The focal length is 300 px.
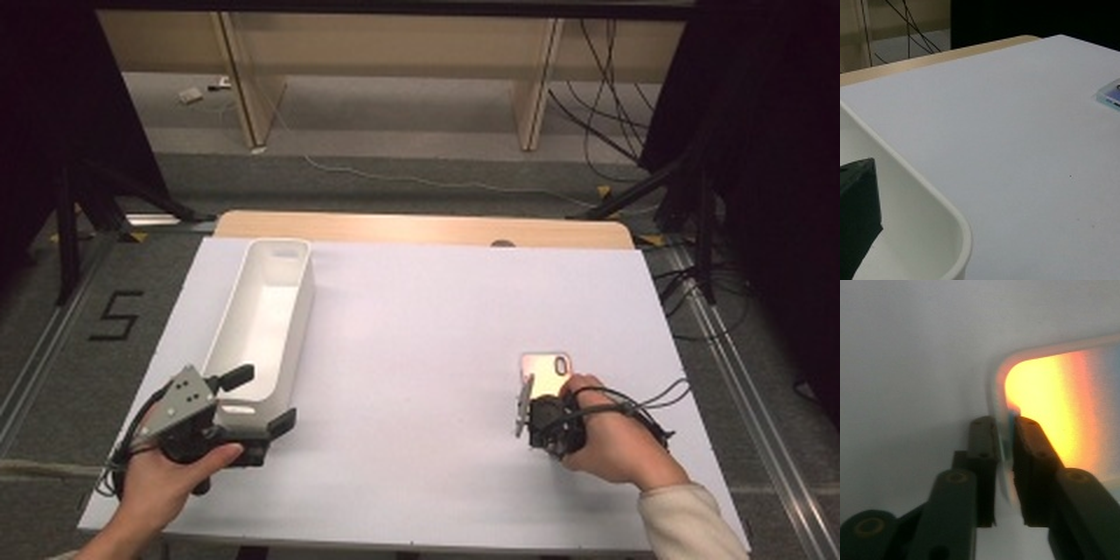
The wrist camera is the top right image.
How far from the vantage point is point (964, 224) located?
0.358 ft

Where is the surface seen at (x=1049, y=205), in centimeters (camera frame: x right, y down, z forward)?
(5.9, 5.5, 25.1)

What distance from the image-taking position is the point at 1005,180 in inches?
10.82

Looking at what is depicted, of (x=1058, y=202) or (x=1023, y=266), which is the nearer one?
(x=1023, y=266)

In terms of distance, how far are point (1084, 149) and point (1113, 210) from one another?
3.48 inches

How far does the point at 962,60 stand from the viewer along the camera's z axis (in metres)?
0.527

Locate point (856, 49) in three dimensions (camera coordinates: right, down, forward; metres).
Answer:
(-0.682, -0.499, 1.688)

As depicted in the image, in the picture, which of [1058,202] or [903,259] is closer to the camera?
[903,259]

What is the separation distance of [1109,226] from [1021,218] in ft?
0.230

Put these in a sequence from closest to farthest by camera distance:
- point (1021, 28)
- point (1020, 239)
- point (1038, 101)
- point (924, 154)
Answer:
point (1020, 239), point (924, 154), point (1038, 101), point (1021, 28)

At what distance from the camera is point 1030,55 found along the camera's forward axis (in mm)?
571

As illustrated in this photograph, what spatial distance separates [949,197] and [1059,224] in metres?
0.092

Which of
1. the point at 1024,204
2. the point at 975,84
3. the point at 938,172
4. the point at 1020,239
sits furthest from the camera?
the point at 975,84

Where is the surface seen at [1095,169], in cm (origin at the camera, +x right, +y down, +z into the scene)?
(11.4, 2.9, 29.6)

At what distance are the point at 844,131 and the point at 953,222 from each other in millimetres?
114

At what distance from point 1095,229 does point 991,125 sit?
16.6 centimetres

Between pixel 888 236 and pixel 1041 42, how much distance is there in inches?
21.78

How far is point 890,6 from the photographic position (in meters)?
1.585

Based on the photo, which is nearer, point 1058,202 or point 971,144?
point 1058,202

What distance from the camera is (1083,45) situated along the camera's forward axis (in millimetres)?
648

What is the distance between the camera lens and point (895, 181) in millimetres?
152

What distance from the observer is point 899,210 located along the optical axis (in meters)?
0.163

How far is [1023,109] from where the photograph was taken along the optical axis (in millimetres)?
392
